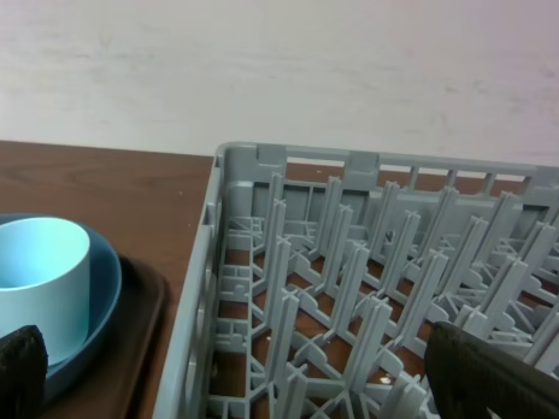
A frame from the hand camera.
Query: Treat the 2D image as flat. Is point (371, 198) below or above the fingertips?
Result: above
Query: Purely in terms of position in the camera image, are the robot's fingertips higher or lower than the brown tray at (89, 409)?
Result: higher
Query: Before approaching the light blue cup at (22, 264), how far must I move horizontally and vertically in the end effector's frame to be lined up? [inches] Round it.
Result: left 6 in and down 3 in
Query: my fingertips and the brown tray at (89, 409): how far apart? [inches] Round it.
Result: 8 in
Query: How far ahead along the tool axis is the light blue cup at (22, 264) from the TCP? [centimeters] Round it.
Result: 17 cm
